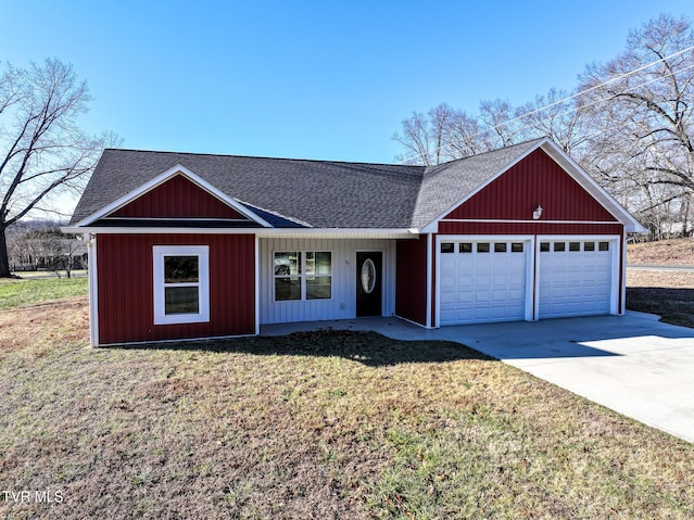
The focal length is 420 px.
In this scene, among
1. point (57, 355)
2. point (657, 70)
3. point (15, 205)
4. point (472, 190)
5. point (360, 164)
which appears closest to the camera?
point (57, 355)

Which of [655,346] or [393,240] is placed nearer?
[655,346]

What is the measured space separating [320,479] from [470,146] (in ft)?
129

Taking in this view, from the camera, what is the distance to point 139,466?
4.04m

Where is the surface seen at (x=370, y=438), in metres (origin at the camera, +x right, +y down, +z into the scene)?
(0.26, 1.95, 4.61)

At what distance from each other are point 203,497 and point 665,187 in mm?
35523

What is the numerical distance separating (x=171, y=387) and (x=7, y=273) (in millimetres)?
29240

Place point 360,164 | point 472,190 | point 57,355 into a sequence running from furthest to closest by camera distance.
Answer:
1. point 360,164
2. point 472,190
3. point 57,355

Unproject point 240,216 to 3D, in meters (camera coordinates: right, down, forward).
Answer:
(-2.36, -0.96, 9.33)

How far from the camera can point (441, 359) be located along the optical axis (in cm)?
760

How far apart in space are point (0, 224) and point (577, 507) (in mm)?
35364

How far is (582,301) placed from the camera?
39.8 ft

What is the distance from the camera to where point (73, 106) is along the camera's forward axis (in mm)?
30182

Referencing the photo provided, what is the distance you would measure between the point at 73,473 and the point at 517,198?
1063cm

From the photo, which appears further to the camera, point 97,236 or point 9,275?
point 9,275

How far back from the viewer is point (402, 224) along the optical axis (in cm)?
1097

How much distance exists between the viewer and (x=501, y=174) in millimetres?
10705

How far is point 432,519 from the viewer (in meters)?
3.32

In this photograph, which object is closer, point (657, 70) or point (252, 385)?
point (252, 385)

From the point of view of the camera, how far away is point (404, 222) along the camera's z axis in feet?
36.5

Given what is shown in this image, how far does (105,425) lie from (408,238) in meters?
8.00

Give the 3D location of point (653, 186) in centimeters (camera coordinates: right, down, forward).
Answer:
(2133, -514, 2928)

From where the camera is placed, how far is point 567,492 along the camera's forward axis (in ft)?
12.0
